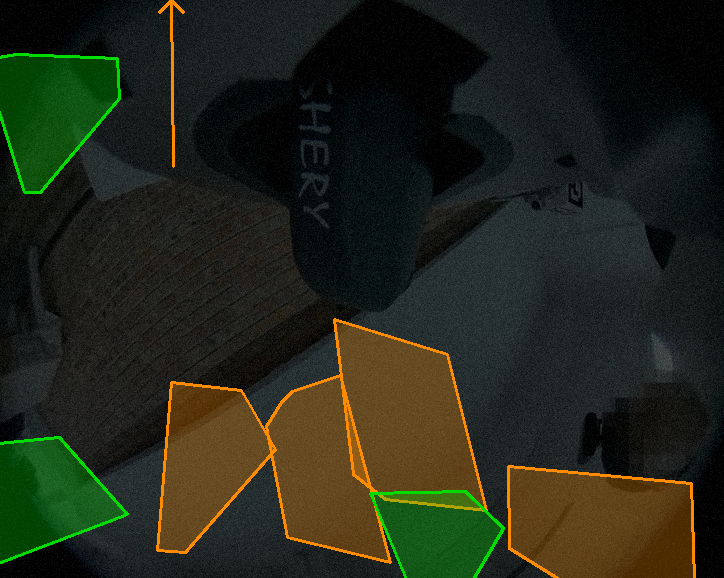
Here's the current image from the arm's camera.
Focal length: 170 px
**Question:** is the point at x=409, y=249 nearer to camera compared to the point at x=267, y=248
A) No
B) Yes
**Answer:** B

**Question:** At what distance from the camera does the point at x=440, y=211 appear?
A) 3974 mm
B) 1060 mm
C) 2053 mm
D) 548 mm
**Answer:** B

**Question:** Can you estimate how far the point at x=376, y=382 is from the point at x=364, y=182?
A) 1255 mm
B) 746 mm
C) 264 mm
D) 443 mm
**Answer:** B

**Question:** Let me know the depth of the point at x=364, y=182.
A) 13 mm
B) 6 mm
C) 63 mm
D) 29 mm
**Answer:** C

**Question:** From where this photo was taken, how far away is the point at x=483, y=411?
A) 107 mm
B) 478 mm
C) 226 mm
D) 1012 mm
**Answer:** D

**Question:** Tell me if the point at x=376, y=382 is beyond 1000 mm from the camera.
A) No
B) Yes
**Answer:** A

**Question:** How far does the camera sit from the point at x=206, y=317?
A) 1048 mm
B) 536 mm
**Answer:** B

